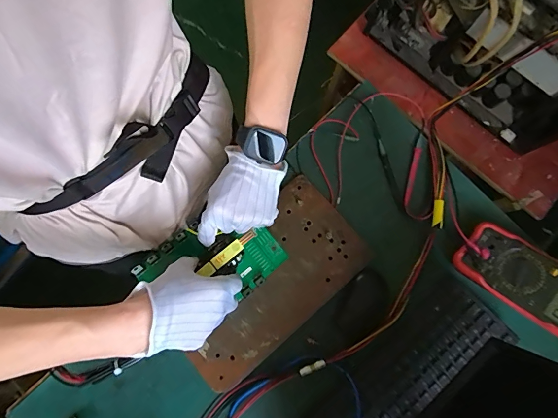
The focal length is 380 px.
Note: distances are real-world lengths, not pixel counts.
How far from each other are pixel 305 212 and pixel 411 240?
183mm

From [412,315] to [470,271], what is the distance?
0.376 ft

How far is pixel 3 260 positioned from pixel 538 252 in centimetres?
134.8

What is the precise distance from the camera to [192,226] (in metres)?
0.52

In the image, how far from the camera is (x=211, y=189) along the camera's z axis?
461 millimetres

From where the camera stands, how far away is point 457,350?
602 millimetres

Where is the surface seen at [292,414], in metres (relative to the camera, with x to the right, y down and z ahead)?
(0.021, 0.323, 0.611)

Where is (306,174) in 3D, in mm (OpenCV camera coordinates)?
(48, -62, 657)

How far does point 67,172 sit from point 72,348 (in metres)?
0.17

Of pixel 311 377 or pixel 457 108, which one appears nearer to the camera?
pixel 311 377

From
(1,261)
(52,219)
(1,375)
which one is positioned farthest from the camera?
(1,261)

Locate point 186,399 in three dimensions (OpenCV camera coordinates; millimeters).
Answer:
(-145, 299, 607)

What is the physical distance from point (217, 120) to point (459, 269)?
0.44m

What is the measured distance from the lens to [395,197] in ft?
2.14

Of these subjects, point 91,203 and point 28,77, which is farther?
point 91,203

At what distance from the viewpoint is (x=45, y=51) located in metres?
0.26

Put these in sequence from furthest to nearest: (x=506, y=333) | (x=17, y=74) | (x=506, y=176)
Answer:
(x=506, y=176) → (x=506, y=333) → (x=17, y=74)

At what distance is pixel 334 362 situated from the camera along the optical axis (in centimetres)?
61.1

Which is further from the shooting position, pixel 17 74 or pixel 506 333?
pixel 506 333

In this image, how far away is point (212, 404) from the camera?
603mm

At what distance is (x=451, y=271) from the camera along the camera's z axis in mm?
638

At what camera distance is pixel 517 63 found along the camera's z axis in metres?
0.69

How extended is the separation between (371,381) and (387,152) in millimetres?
374
